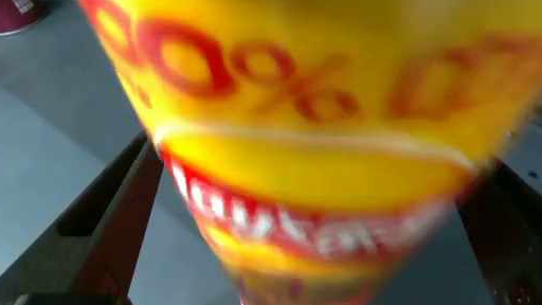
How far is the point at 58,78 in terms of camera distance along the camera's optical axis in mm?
313

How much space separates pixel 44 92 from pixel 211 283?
230mm

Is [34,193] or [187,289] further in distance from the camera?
[34,193]

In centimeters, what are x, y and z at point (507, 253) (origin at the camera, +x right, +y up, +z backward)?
(5.7, -2.4, -8.3)

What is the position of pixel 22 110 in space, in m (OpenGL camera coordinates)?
(-0.208, 0.035, -0.290)

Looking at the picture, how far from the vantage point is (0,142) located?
27.0cm

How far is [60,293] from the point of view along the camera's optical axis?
64 mm

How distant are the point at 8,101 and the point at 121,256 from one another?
0.953 ft

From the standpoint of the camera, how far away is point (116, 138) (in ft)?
0.89

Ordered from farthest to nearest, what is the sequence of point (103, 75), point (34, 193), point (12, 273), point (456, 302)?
point (103, 75) > point (34, 193) > point (456, 302) > point (12, 273)

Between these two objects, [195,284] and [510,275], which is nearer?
[510,275]

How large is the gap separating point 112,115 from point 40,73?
0.10 meters

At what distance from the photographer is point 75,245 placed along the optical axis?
0.07m

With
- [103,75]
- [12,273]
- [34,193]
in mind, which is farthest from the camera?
[103,75]

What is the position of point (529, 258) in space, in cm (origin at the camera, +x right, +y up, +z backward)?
(5.6, -2.3, -7.5)

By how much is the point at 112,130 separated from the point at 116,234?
21.4cm

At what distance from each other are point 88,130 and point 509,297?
0.28 meters

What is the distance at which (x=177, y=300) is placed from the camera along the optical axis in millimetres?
199

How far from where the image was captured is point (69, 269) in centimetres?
6.8

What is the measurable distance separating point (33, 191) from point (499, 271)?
27.3cm

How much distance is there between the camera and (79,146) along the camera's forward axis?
10.47 inches

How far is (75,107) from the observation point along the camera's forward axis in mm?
291
